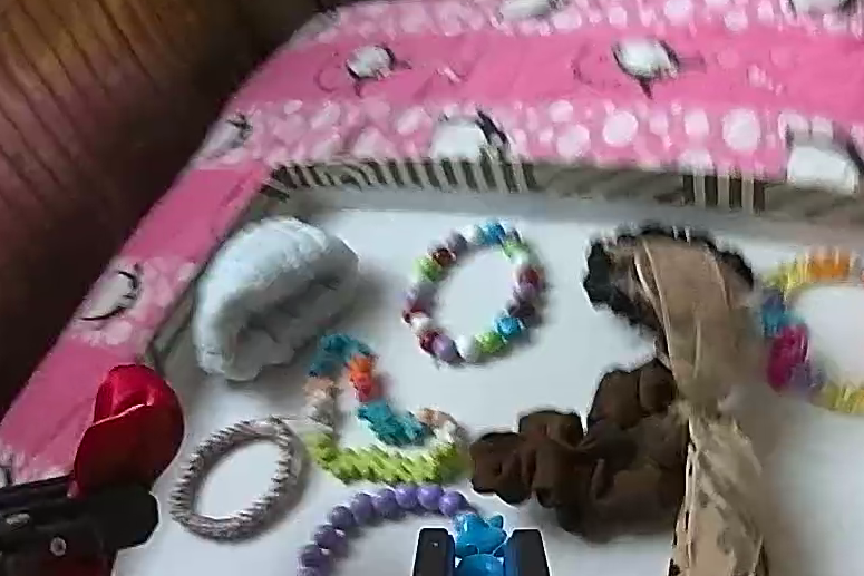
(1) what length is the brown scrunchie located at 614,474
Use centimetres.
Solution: 7.0 cm
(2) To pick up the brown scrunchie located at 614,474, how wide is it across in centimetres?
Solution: 4.4 cm
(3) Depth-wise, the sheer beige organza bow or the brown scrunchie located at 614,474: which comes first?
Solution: the sheer beige organza bow
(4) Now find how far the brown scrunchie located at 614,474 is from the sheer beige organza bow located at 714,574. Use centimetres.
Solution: 5.0 cm
